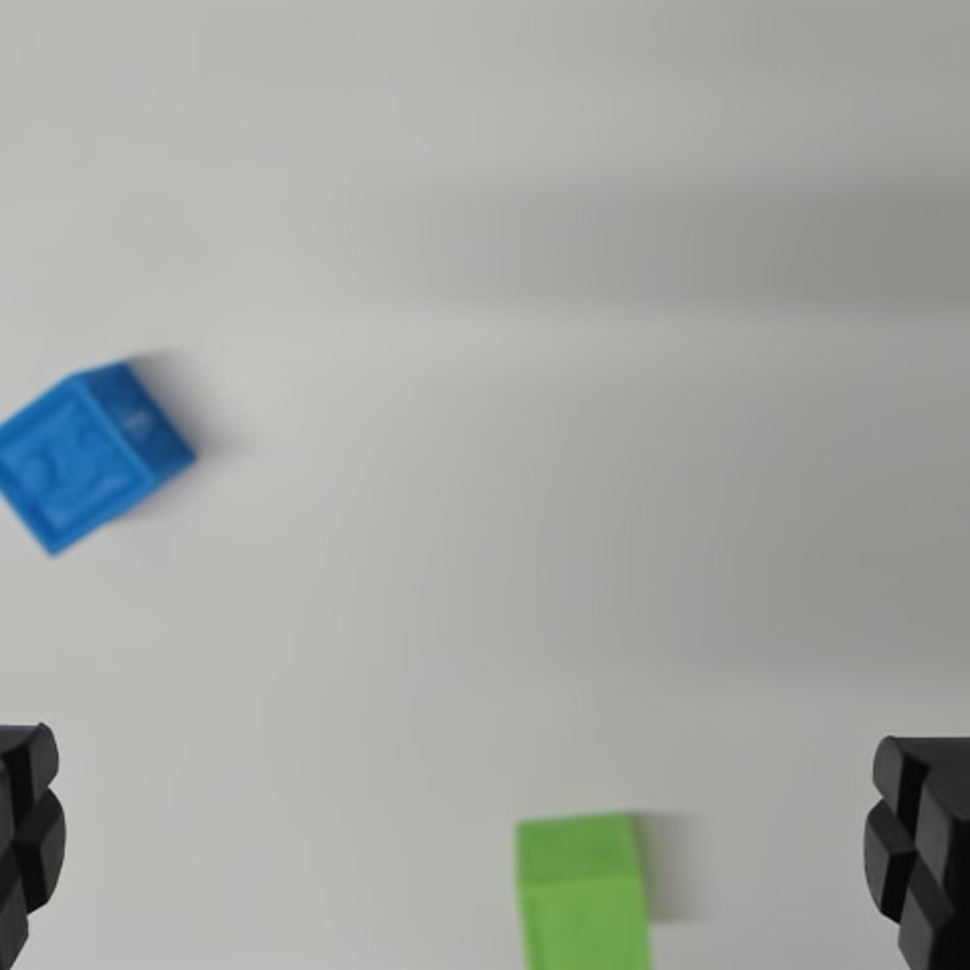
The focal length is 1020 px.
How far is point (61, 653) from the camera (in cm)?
47.6
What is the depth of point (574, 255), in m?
0.433
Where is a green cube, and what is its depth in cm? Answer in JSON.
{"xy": [585, 892], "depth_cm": 43.8}
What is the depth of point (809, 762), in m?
0.471
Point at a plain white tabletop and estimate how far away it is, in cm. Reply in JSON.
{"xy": [633, 465], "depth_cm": 44.9}
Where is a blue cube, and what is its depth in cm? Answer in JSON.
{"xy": [81, 455], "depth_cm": 40.8}
